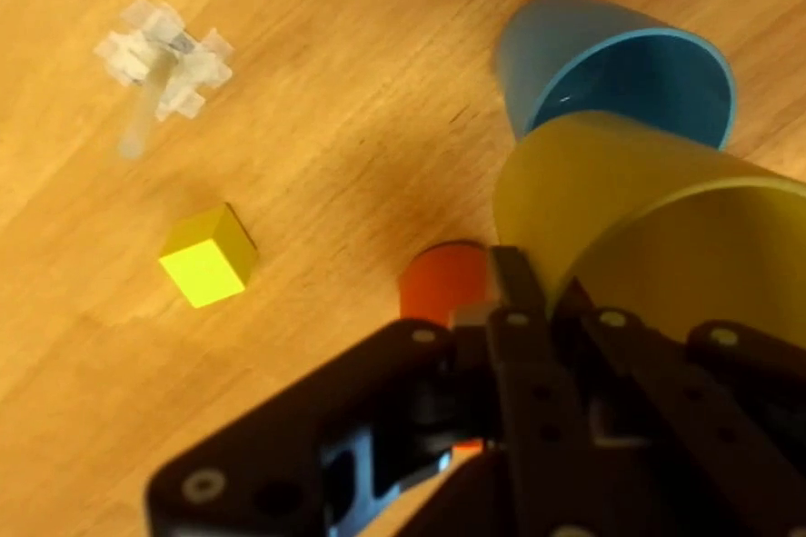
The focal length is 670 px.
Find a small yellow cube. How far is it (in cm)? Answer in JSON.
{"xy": [206, 253], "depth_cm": 30.8}
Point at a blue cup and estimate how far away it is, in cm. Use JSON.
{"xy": [619, 81], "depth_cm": 29.2}
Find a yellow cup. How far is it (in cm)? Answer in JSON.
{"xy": [695, 240], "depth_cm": 19.8}
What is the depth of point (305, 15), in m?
0.282
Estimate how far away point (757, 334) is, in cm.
12.1
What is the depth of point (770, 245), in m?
0.176
